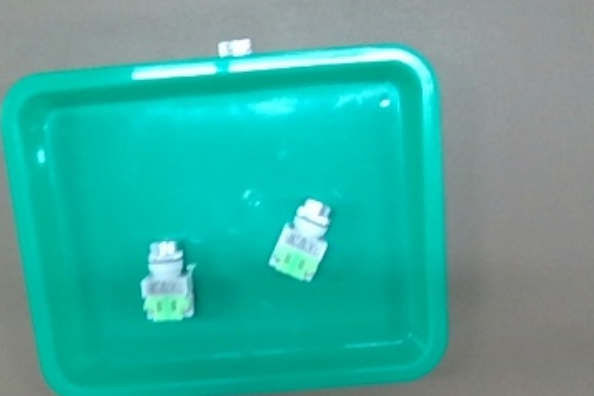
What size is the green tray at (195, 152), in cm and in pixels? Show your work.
Physical size ≈ 32.8 cm
Opposite edges: (21, 241), (441, 209)
Apparent size = √((441 - 21)² + (241 - 209)²) = 421 px
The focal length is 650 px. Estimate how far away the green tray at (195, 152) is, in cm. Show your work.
Distance from the camera = focal length · physical size / apparent size = 650 · 32.8 / 421 = 50.6 cm
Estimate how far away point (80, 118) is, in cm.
51.1
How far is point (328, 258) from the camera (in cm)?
53.5
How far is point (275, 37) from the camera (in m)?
0.50
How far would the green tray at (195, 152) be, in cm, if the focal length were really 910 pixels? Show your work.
Distance from the camera = focal length · physical size / apparent size = 910 · 32.8 / 421 = 70.9 cm
